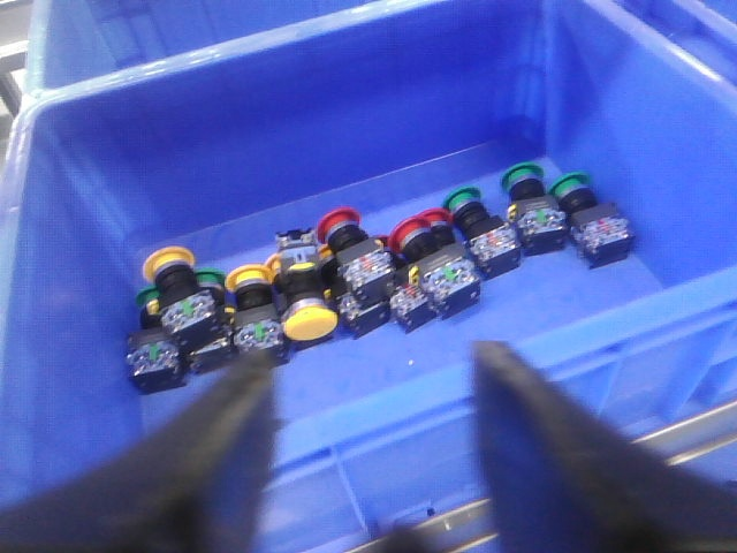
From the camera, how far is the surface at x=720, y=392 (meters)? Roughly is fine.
Approximately 0.34 meters.

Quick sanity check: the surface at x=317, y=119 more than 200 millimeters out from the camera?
yes

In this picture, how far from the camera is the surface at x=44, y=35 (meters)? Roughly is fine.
It's about 0.49 meters away.

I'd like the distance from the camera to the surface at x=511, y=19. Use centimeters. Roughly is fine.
I'd estimate 47 centimeters.

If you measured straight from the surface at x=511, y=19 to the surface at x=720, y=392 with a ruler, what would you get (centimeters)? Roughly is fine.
Roughly 32 centimeters.

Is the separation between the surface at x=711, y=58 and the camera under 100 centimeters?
yes

